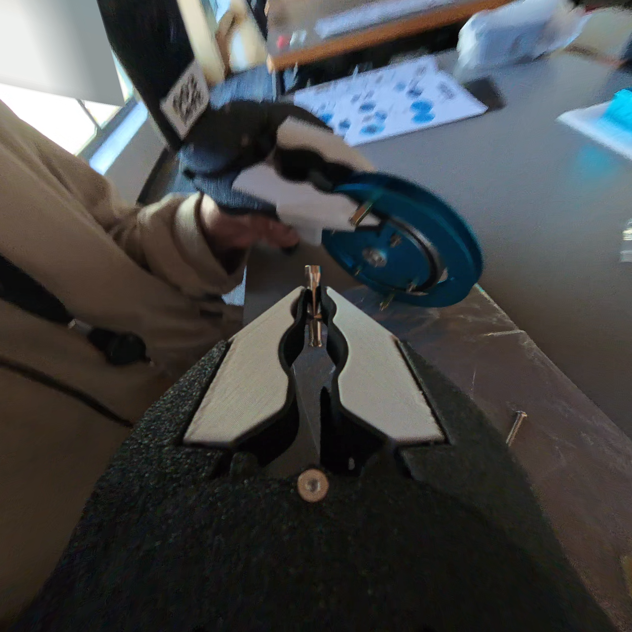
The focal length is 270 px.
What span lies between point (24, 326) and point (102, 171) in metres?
2.46

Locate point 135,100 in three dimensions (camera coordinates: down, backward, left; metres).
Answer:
(-2.276, -2.801, 1.904)

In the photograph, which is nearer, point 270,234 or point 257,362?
point 257,362

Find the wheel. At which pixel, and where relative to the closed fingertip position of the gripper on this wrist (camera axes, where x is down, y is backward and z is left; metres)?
[403, 253], offset (-0.025, -0.017, -0.057)

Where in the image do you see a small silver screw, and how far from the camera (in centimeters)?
[314,307], 14.0 centimeters

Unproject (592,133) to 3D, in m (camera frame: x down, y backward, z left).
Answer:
(-0.219, -0.317, -0.331)

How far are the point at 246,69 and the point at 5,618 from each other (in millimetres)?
5622

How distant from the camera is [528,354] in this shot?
19.1cm

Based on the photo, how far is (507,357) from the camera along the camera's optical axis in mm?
192

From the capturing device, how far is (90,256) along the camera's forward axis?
22.3cm

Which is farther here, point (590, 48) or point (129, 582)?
point (590, 48)

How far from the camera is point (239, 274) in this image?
0.30 meters

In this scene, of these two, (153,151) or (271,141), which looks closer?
(271,141)

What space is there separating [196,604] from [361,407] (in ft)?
0.16

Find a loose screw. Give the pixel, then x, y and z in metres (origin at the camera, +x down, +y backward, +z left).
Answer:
(515, 427), at (0.069, -0.164, -0.124)

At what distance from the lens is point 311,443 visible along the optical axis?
7.26 inches

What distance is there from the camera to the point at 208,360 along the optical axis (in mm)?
87

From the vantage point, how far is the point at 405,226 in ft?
0.49

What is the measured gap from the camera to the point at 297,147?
0.17m

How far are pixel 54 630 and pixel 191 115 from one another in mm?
250
